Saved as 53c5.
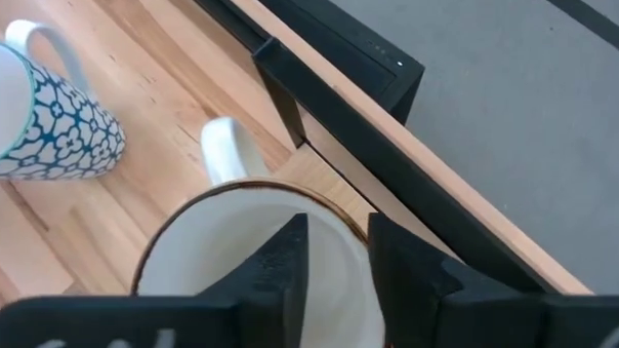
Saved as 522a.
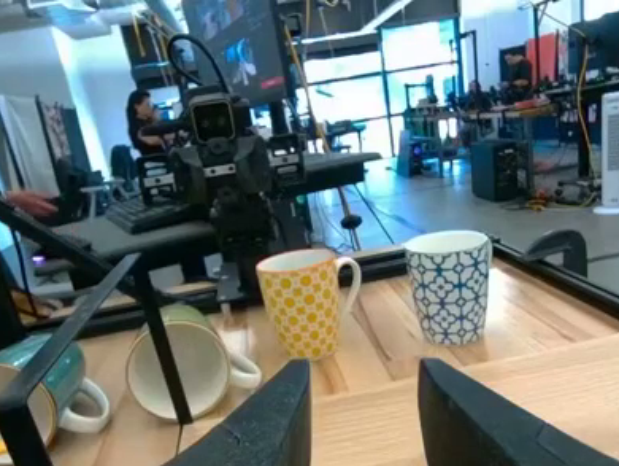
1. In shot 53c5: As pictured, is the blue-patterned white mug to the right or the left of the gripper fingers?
Left
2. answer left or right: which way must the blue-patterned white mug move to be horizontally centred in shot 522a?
Left
